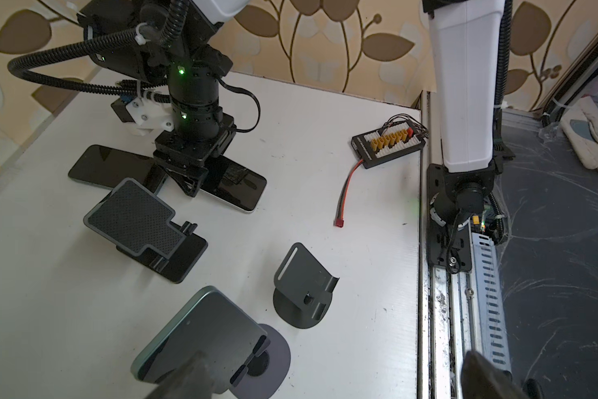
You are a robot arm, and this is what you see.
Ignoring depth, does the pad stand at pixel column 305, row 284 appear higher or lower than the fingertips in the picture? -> Higher
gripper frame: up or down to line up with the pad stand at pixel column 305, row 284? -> Down
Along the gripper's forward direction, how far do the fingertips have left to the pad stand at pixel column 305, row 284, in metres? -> 0.198 metres
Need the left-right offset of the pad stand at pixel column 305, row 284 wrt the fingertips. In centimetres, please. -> Left by 4.1 centimetres
